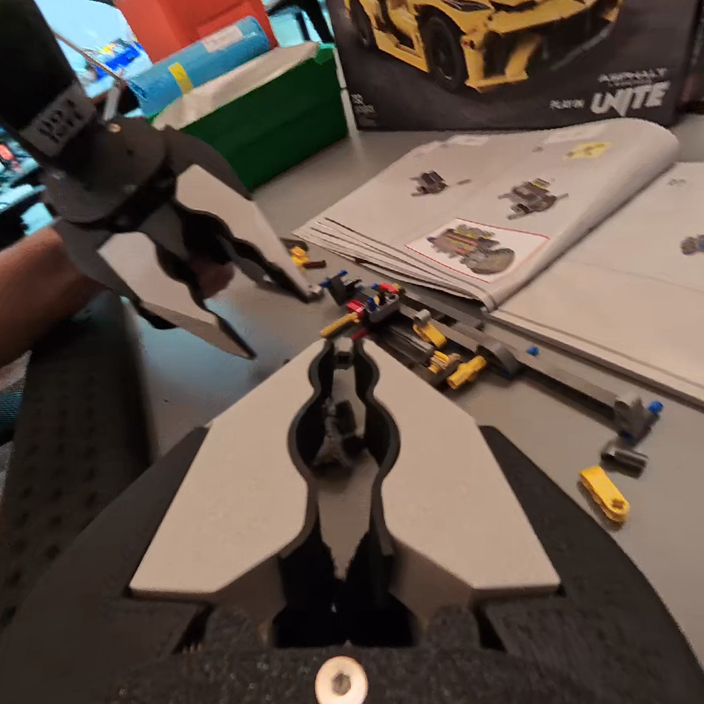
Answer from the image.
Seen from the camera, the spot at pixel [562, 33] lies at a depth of 39 centimetres.
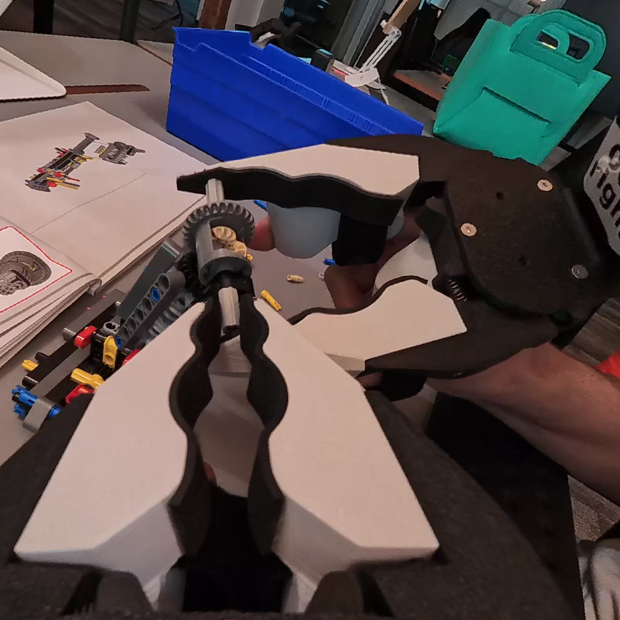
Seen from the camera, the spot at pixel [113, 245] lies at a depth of 30 centimetres.
